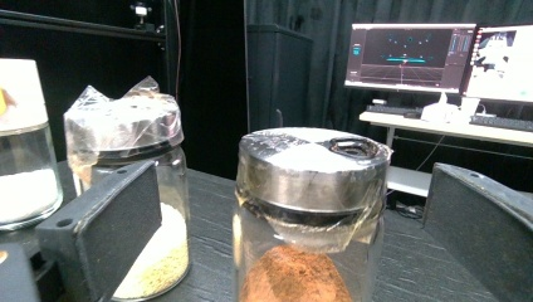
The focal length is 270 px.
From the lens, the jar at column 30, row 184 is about 21.1 centimetres away.
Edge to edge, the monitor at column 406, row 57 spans 34.3 centimetres.
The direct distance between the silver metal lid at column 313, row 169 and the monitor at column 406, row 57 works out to 169.2 centimetres.
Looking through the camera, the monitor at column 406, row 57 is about 149.5 centimetres away.
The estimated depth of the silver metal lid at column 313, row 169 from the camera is 7.7 centimetres.
